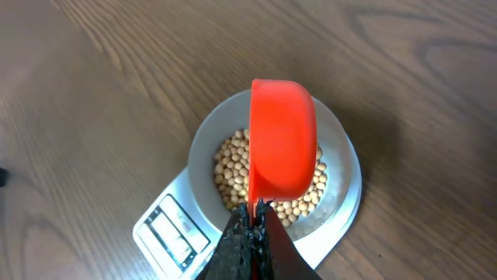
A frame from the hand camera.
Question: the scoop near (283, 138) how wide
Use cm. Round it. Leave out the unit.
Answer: 3

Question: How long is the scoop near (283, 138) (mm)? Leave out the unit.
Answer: 54

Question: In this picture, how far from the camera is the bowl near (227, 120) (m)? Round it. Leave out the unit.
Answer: 0.22

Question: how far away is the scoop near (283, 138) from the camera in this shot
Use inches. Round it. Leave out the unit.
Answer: 4

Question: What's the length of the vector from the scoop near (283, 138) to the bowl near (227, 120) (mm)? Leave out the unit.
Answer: 117

